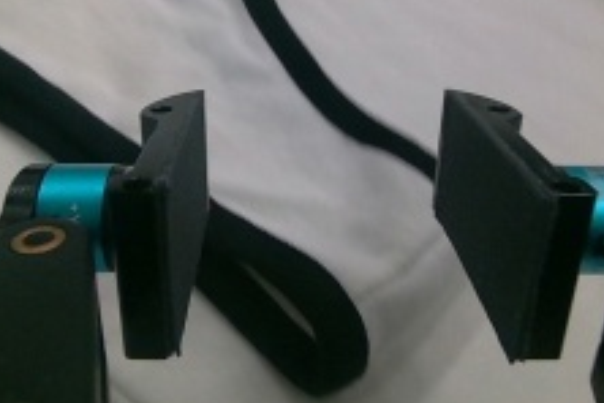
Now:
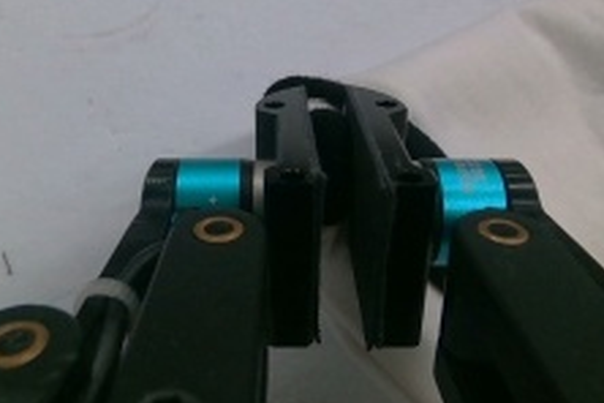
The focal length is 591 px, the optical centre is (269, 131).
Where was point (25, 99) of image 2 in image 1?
out of view
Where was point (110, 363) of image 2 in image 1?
on the gripper
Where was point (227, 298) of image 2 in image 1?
on the gripper
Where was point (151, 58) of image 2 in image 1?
out of view
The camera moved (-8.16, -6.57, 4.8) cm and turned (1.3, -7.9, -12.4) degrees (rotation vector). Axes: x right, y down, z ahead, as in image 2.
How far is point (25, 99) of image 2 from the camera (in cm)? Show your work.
In image 1: out of view, so can't triangulate
Depth by eye ~ 14.0 cm
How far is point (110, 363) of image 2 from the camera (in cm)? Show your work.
In image 1: it moves with the camera, so can't triangulate
Depth by eye ~ 6.2 cm
